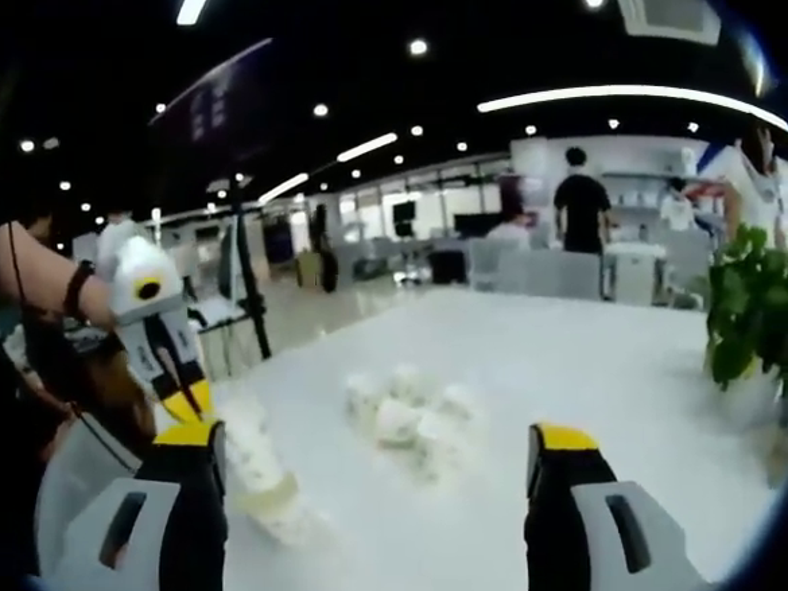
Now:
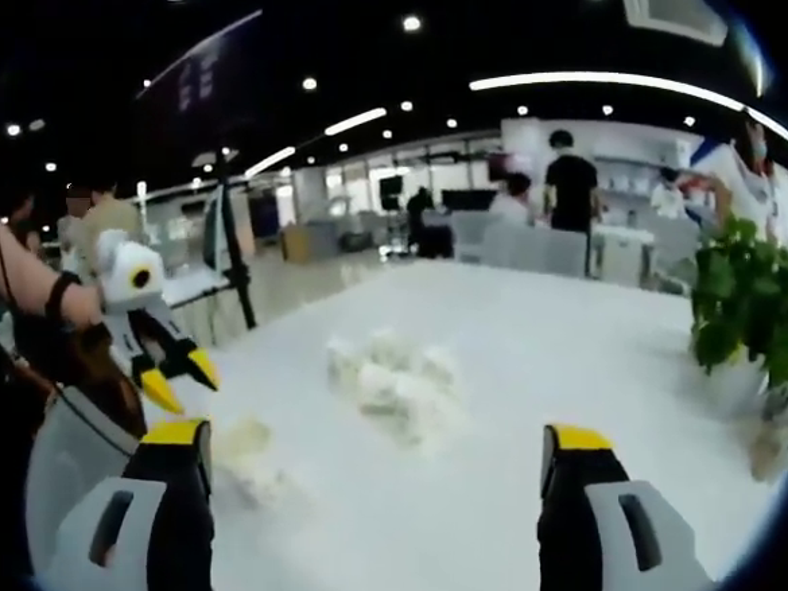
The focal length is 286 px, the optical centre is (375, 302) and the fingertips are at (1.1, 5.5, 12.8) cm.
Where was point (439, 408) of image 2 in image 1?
[457, 446]
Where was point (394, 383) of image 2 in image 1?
[412, 419]
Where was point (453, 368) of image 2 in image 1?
[470, 403]
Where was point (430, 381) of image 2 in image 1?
[448, 417]
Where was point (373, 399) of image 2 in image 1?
[392, 436]
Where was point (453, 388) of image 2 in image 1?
[471, 424]
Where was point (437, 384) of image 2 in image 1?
[455, 420]
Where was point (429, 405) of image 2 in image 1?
[447, 443]
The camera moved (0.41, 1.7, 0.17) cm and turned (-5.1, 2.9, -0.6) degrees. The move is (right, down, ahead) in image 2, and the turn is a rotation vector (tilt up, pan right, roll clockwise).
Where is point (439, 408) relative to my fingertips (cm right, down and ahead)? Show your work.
Match in image 1: (457, 446)
Lens distortion: too large to triangulate
Depth by eye ≈ 30.6 cm
Right of the camera ≈ 7.3 cm
Down from the camera ≈ 12.2 cm
Offset = (right, down, depth) - fingertips = (7.3, 12.2, 30.6) - (1.1, 5.5, 12.8) = (6.2, 6.7, 17.8) cm
If I closed now, would that point be between the fingertips? no
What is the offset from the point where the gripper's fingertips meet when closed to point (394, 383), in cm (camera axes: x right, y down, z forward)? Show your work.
Match in image 1: (412, 419)
Lens distortion: small
Without the rotation = (412, 419) rotated by (5.1, -2.9, 0.6) degrees = (395, 390)
Shift in y = 390 - 383 = 7 px, too small to triangulate
Depth by eye ≈ 36.7 cm
Right of the camera ≈ 2.4 cm
Down from the camera ≈ 10.7 cm
Offset = (right, down, depth) - fingertips = (2.4, 10.7, 36.7) - (1.1, 5.5, 12.8) = (1.3, 5.2, 23.9) cm
If I closed now, would that point be between the fingertips? no
